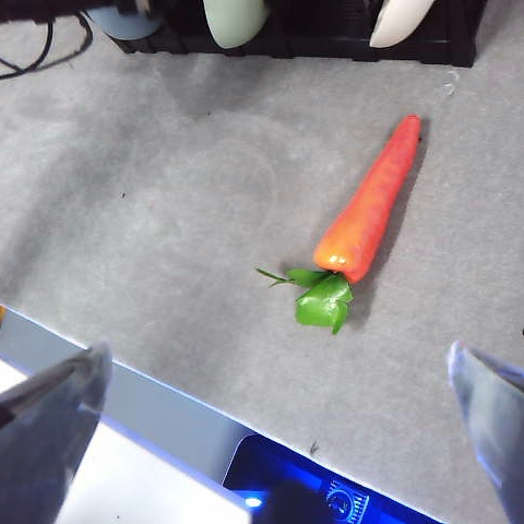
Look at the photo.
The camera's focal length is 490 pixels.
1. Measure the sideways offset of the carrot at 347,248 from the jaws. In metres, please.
0.05m right
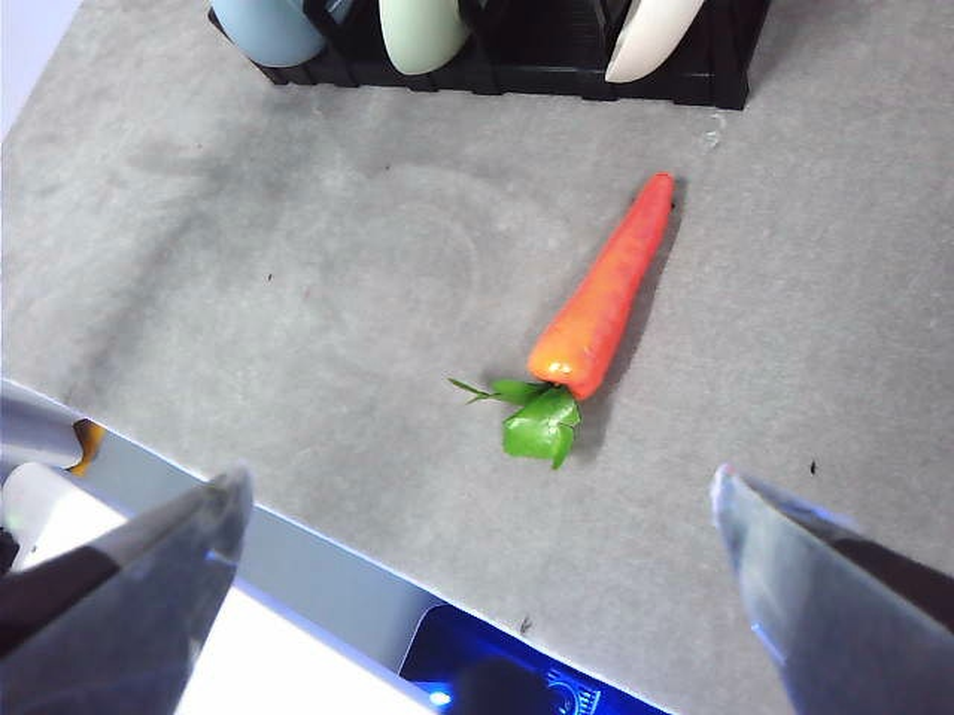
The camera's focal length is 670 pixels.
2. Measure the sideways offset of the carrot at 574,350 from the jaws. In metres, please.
0.05m right
